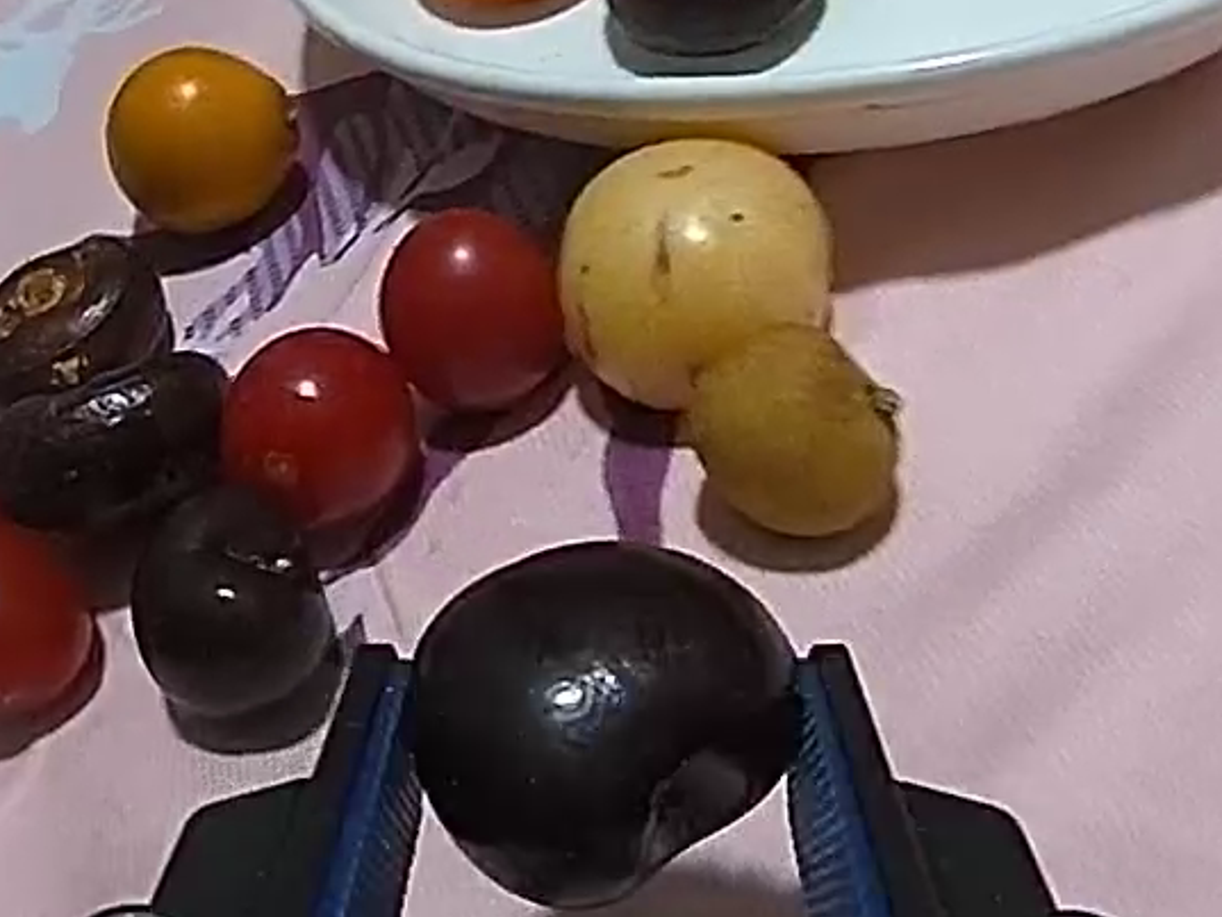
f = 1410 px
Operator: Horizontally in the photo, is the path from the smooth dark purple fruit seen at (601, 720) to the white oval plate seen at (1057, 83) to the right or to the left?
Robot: Right.
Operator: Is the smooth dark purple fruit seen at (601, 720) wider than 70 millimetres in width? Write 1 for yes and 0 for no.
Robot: 0
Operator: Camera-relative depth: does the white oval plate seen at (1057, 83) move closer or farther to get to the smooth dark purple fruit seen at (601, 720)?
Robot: Closer.
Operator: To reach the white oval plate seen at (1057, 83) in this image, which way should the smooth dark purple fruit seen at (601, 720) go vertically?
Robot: Up.
